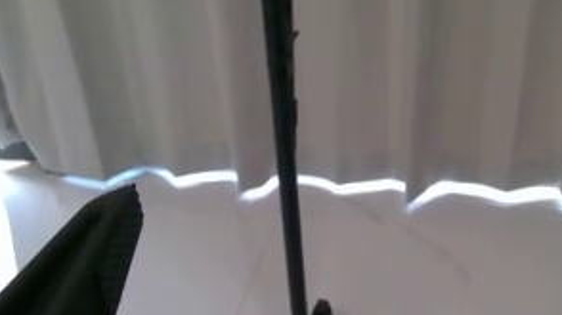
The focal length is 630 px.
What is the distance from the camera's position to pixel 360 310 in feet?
3.93

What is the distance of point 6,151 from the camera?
180.8cm

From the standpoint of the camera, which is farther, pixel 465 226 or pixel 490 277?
pixel 465 226

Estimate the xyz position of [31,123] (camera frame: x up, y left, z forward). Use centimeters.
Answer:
(8.6, 65.4, 171.3)

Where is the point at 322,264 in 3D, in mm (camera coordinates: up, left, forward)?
(-235, -93, 1337)

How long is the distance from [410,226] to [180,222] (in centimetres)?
55.0

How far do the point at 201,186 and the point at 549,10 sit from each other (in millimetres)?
938

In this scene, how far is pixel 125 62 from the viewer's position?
161.3 centimetres

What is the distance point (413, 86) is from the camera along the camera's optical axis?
4.699ft

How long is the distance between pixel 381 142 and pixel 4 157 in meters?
1.06

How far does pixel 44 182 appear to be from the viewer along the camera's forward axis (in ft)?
5.64

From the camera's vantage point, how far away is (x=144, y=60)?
1594mm

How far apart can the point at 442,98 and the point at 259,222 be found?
52.9 cm

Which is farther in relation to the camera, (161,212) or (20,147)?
(20,147)

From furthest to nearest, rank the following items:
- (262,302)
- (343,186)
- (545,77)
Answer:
(343,186) → (545,77) → (262,302)

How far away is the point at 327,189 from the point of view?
1609 millimetres

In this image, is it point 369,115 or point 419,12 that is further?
point 369,115

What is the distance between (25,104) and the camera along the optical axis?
1.69 meters

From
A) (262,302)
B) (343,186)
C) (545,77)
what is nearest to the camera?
(262,302)

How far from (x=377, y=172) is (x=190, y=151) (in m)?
0.50

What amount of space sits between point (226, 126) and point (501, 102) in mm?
681

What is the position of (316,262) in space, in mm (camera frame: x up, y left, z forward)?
(-231, -81, 1339)

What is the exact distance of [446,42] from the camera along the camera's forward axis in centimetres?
141.9
